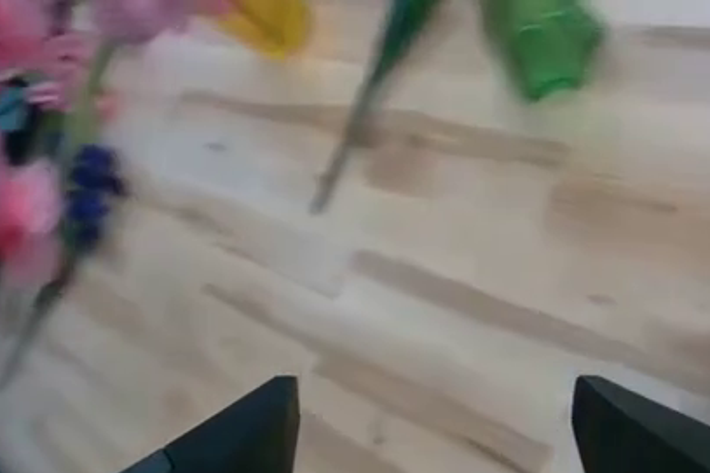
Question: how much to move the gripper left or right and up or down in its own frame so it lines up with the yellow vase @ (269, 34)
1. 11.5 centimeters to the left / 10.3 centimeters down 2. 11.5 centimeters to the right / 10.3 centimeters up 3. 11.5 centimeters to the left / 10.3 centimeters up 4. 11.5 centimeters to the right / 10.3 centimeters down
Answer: 3

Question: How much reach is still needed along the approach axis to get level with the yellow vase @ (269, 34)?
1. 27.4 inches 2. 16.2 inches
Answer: 2

